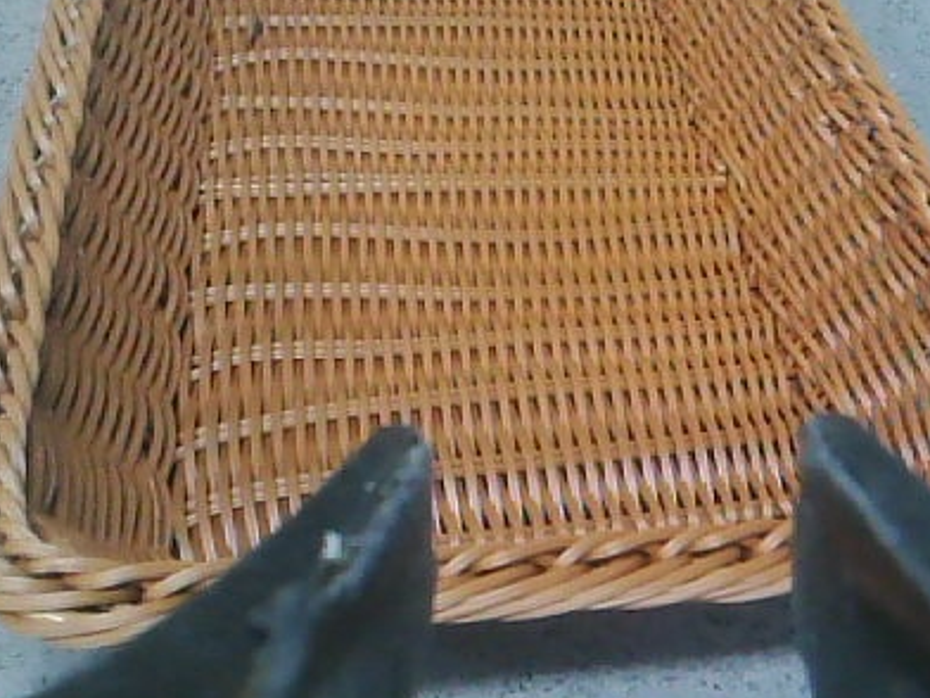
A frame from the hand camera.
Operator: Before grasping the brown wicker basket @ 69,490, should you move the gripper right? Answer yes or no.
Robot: no
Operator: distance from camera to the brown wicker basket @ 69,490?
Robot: 9.2in from the camera.
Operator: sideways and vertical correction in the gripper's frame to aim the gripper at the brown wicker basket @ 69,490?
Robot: Shift 4.2in left and 2.3in down.
